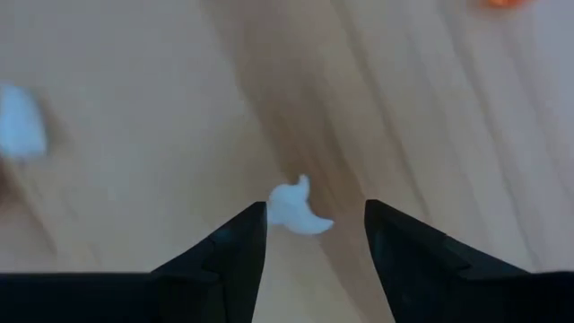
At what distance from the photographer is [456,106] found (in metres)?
0.123

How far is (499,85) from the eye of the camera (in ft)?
0.399

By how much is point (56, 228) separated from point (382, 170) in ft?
0.484

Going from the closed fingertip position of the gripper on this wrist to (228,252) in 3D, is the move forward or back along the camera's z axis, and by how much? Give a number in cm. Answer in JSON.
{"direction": "back", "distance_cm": 4.2}

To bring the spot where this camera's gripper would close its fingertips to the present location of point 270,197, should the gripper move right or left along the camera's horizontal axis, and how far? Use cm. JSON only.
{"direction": "left", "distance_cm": 1.9}

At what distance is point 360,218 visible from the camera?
0.429ft

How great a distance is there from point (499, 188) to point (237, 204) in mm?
117

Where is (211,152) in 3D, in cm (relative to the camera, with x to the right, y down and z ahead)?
(-3.3, -0.5, 12.5)

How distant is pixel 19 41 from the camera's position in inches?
4.54

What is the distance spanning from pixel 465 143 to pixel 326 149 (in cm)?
6.1

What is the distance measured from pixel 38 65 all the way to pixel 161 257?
0.095m

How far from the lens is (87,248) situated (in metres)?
0.131

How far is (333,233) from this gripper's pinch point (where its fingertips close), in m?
0.028

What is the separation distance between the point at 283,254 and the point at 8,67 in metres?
0.138

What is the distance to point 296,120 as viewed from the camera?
0.123 m

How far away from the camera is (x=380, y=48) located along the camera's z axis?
11.8 centimetres

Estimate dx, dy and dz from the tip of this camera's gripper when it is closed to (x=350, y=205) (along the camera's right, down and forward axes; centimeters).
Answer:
(1.7, 0.0, 2.0)

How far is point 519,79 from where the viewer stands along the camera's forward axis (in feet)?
0.398

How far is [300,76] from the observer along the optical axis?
0.120 meters

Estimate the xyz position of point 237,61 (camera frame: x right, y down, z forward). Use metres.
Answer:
(-0.021, -0.042, 0.118)

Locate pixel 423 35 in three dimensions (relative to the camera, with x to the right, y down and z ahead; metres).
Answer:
(0.055, -0.052, 0.118)

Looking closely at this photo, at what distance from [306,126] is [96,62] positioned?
0.090 meters
